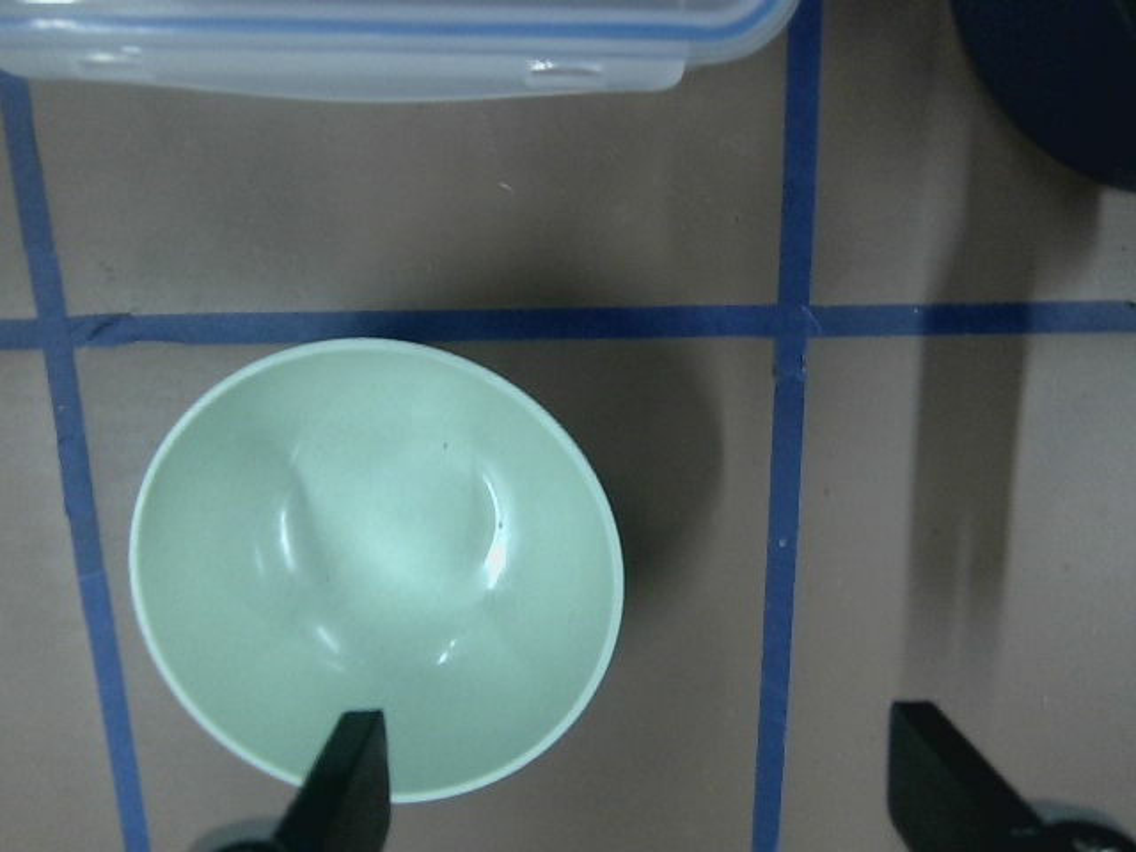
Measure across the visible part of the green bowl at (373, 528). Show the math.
Real size: about 13.4 cm
Opposite edges: (132, 527), (620, 607)
Size in the image = sqrt((620 - 132)^2 + (607 - 527)^2) = 495 px
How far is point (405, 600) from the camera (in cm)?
28.2
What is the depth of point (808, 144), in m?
0.246
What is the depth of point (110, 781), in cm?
30.6
